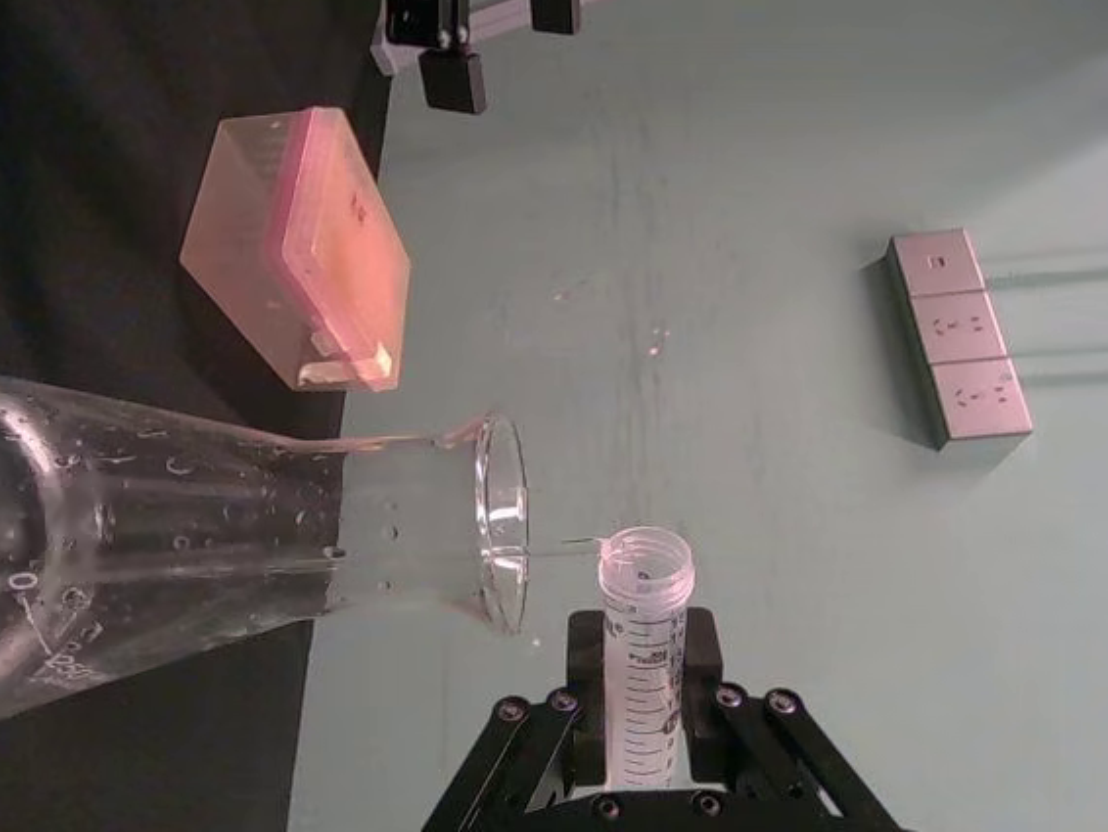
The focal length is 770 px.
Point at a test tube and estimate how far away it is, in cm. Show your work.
Position in the image: (645, 562)
Endpoints: (603, 657), (682, 657)
Span in the image = 682 - 603 = 79 px
True span: about 1.5 cm
Distance from the camera = focal length * true span / span in the image = 770 * 1.5 / 79 = 14.6 cm
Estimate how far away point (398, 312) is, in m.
0.407
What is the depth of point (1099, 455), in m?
0.801
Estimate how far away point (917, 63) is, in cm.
108.7
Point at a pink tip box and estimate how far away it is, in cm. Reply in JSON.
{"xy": [292, 245], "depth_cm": 30.5}
